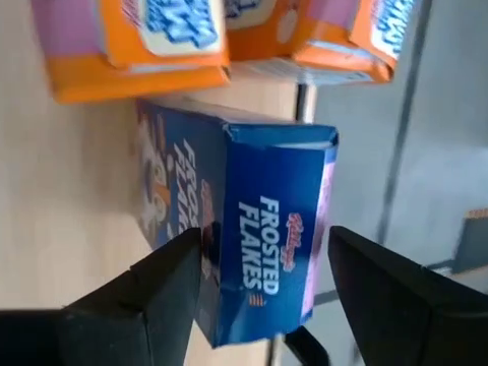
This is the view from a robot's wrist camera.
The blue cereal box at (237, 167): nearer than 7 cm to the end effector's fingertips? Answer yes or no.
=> yes
